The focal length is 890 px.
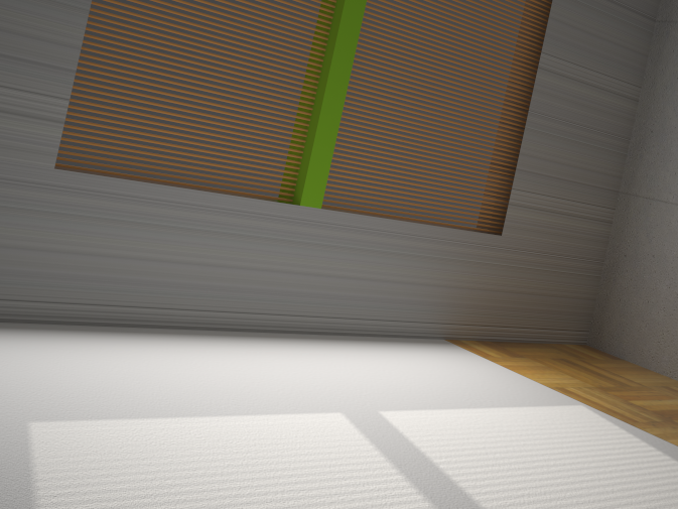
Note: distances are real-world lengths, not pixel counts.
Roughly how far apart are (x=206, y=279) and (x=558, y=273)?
2.61 metres

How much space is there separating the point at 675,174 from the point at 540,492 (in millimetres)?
3278

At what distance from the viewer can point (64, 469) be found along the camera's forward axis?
102 inches

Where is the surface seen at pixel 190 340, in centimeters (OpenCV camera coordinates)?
(-67, 38, 421)

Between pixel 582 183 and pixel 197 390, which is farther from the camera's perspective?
pixel 582 183

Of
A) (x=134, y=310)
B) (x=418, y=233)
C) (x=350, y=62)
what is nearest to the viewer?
(x=134, y=310)

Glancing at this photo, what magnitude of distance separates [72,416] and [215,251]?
149 centimetres

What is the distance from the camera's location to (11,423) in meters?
2.84

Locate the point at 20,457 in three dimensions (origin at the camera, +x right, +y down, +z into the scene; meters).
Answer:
(-0.88, 0.55, 2.62)

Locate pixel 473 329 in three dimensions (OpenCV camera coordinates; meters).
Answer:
(0.83, 0.45, 5.55)

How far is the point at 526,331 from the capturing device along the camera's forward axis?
5.85m

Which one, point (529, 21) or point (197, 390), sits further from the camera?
point (529, 21)

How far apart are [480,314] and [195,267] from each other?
78.9 inches

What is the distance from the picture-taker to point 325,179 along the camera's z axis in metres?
4.64

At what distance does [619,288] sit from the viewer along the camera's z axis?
19.9 feet

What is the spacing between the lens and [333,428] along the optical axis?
3.40m

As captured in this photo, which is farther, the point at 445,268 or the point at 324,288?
the point at 445,268

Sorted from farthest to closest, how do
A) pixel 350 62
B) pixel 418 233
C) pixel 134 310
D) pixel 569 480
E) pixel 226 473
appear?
1. pixel 418 233
2. pixel 350 62
3. pixel 134 310
4. pixel 569 480
5. pixel 226 473

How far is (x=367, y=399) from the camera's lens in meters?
3.86

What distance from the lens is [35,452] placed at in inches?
105

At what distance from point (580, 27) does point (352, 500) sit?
12.5ft

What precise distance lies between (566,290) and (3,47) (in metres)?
3.92

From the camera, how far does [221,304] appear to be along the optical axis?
14.6 feet
